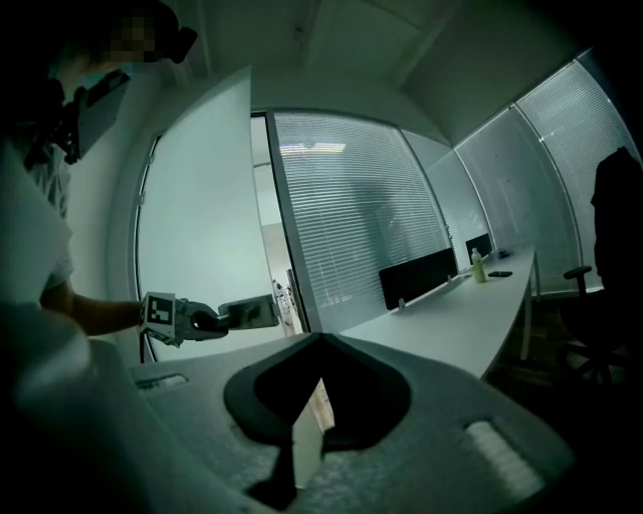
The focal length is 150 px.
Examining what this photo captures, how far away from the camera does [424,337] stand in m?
0.429

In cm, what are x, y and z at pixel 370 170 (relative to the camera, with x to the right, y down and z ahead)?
(32.7, -60.2, 94.2)

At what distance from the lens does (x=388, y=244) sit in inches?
34.16

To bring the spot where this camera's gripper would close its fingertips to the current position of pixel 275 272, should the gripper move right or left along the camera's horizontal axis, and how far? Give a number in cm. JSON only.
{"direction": "left", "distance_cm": 21.6}

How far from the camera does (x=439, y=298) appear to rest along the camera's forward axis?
2.328ft

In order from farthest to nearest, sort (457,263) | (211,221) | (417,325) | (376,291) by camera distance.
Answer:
1. (457,263)
2. (376,291)
3. (211,221)
4. (417,325)

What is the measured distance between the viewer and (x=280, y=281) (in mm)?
689

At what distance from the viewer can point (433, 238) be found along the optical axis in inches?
39.11

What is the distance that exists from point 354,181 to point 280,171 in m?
0.451

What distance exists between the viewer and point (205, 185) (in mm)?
645

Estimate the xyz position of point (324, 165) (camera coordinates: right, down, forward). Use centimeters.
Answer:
(0.5, -56.8, 85.2)

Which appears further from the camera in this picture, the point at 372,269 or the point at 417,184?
the point at 417,184

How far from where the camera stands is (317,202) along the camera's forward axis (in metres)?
0.797

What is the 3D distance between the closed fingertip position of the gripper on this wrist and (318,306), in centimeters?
62.5

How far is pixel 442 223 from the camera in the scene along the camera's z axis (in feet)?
3.411

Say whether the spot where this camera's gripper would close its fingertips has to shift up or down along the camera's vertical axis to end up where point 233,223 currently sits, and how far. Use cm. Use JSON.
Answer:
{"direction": "up", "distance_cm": 21.4}

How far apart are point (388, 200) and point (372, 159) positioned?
351 millimetres

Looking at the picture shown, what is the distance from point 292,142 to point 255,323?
103.7cm

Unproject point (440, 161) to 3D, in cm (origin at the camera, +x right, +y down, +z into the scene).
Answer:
(128.1, -104.3, 123.5)

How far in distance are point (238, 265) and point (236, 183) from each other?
1.441 feet

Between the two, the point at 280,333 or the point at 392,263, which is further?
the point at 392,263

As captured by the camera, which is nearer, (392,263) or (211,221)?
(211,221)

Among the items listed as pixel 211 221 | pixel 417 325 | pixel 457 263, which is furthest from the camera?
pixel 457 263

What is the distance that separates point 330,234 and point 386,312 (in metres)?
0.536

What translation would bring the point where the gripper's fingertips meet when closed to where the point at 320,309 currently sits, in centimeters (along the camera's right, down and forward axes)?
(-0.4, 20.4, 59.5)

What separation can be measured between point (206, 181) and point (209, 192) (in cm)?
8.0

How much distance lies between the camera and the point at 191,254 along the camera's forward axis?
1.938ft
